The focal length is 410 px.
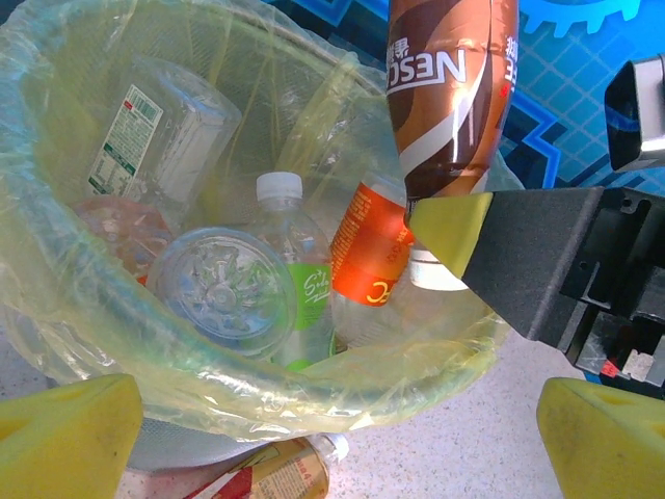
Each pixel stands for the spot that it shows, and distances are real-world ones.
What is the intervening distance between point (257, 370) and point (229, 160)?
257 millimetres

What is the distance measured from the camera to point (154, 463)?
0.29m

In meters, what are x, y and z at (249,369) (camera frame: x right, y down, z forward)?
(-0.026, 0.037, 0.126)

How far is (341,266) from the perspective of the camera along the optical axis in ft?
0.94

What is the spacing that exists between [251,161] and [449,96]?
0.22 meters

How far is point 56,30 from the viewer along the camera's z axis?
6.48 inches

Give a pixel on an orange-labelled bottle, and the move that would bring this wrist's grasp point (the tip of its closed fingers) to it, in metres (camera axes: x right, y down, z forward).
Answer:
(370, 255), offset (0.025, -0.030, 0.185)

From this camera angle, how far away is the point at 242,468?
1.047 ft

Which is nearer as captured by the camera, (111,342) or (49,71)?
(111,342)

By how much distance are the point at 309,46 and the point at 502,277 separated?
22.4 cm

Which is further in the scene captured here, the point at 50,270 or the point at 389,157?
the point at 389,157

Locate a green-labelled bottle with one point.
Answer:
[299,296]

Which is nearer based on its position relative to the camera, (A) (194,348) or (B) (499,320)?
(A) (194,348)

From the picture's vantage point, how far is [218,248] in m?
0.18

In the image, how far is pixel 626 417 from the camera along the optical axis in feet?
0.23

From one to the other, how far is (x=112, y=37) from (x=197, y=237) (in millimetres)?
117

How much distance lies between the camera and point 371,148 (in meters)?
0.33

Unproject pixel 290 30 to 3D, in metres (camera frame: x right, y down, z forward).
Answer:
(-0.029, -0.152, 0.280)

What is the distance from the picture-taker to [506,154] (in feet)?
1.91
